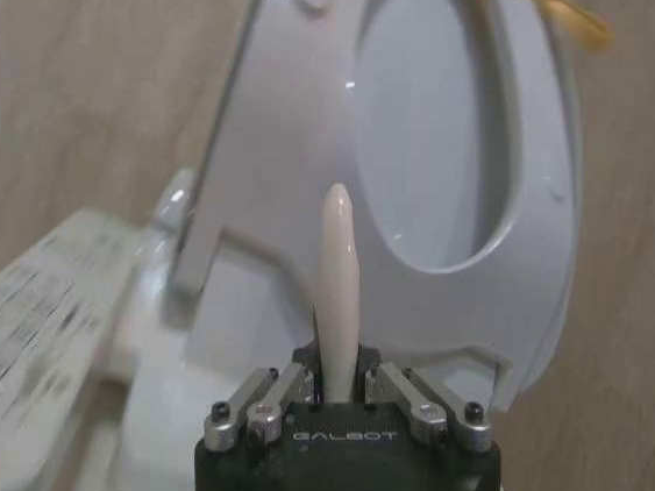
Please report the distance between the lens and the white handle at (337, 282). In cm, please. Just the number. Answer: 16.4
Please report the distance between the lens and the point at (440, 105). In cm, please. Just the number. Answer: 45.1
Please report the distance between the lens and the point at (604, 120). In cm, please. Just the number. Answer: 74.6
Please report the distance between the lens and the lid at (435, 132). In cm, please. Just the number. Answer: 44.6
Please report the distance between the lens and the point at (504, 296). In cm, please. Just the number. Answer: 36.2
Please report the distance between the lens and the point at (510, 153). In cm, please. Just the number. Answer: 42.4
